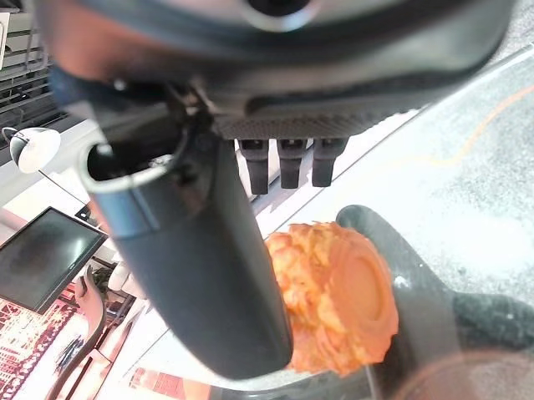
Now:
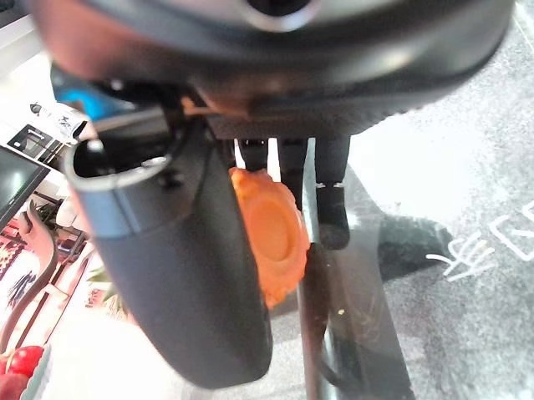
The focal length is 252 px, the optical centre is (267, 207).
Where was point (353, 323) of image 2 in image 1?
out of view
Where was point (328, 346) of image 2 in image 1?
out of view
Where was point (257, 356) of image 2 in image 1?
on the gripper
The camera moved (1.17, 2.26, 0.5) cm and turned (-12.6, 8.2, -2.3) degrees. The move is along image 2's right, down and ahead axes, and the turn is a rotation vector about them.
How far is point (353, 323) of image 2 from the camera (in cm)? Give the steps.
In image 1: out of view, so can't triangulate
Estimated depth: about 11.3 cm
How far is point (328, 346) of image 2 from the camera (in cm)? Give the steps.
In image 1: out of view, so can't triangulate
Estimated depth: about 10.8 cm
